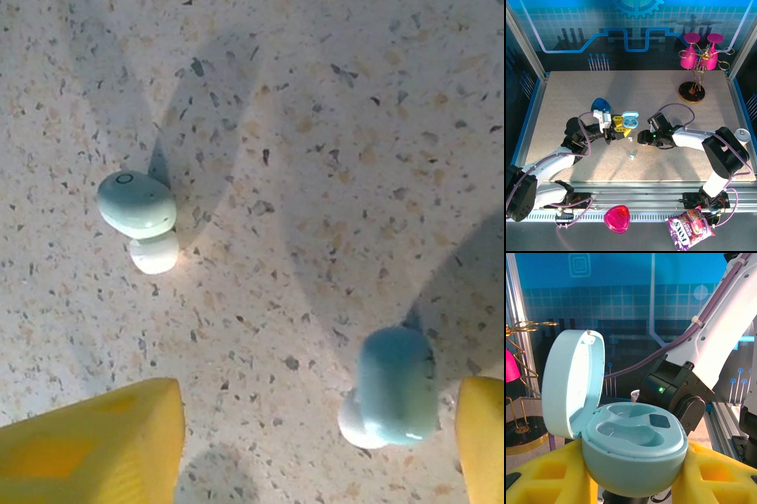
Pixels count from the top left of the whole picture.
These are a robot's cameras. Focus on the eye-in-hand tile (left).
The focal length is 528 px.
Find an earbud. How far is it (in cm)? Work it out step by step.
Location: (393, 382)
Edge pixels: (388, 328), (388, 443)
Apparent span = 443 - 328 = 115 px
Physical span ≈ 2.1 cm
Depth = focal length × physical span / apparent span = 528 × 2.1 / 115 = 9.6 cm
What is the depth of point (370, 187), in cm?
10.8
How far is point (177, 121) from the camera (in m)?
0.134
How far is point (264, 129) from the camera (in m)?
0.120
